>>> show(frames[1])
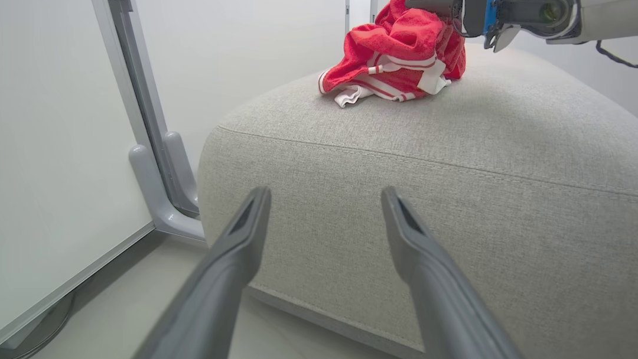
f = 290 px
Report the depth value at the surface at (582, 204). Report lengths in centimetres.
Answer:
20.7 centimetres
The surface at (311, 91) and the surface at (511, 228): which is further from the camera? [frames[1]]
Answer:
The surface at (311, 91)
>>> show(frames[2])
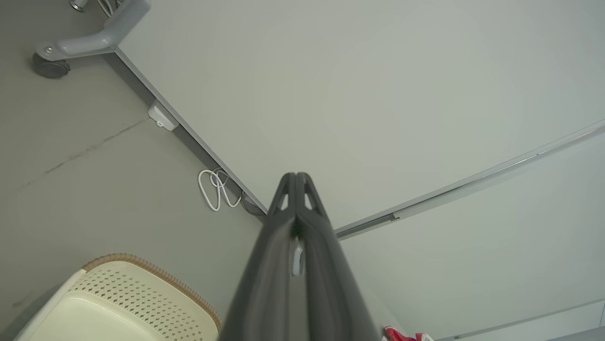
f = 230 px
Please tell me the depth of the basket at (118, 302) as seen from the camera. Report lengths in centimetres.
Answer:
41.8 centimetres
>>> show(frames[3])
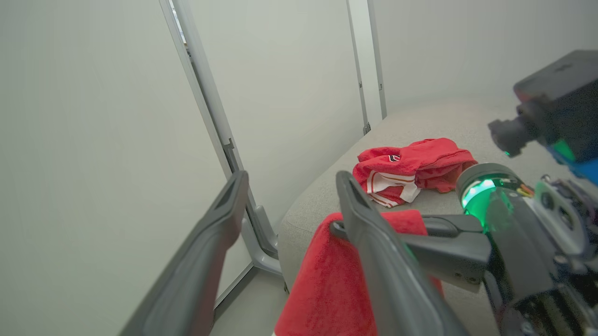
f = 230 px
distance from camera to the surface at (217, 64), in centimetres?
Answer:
66.9 centimetres
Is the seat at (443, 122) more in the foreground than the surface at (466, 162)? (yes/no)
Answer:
No
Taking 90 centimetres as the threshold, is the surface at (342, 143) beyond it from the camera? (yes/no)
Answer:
Yes
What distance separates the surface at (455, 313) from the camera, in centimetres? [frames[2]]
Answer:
123.4 centimetres
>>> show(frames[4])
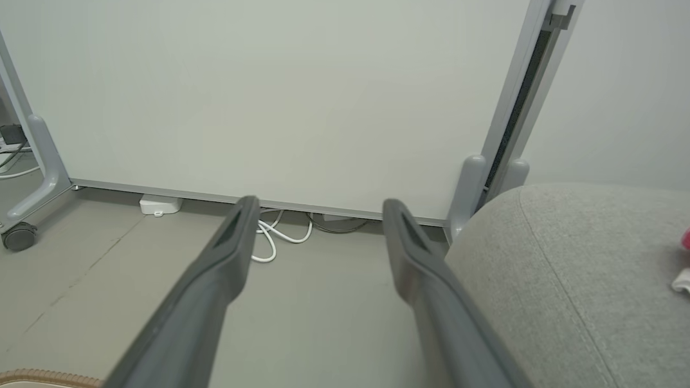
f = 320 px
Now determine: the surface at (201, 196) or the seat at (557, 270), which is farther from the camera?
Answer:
The surface at (201, 196)
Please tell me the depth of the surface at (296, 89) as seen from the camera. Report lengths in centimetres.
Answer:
57.6 centimetres
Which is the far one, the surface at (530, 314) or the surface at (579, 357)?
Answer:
The surface at (530, 314)
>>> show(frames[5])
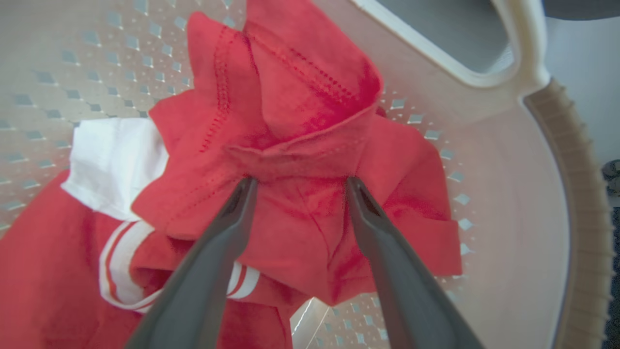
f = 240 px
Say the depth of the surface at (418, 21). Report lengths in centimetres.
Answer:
27.5 centimetres
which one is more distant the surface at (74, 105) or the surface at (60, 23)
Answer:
The surface at (74, 105)
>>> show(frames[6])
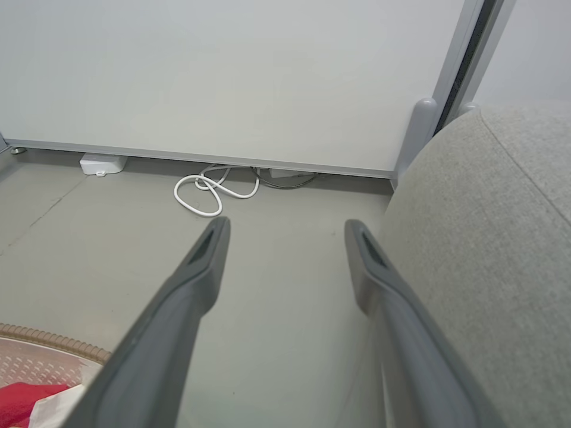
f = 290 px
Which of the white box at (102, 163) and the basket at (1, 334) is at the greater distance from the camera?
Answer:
The white box
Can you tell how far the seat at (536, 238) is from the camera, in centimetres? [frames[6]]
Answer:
14.8 centimetres
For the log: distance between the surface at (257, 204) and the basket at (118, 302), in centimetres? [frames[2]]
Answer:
53.4 centimetres
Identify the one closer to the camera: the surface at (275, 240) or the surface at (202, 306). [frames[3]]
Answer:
The surface at (202, 306)
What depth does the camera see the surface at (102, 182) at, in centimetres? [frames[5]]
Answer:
12.3 centimetres
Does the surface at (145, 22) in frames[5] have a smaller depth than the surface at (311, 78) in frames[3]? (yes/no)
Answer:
Yes
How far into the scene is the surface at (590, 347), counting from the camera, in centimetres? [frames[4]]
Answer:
19.5 centimetres
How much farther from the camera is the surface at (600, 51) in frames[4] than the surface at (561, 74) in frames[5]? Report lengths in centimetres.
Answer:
21.5 centimetres
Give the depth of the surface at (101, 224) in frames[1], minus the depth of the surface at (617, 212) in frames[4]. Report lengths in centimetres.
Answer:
24.6 centimetres
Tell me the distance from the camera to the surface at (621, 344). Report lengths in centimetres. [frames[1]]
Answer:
21.2 centimetres
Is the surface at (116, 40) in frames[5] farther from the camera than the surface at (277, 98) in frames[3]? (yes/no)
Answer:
No
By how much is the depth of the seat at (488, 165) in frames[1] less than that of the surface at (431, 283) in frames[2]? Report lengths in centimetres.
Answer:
87.2 centimetres
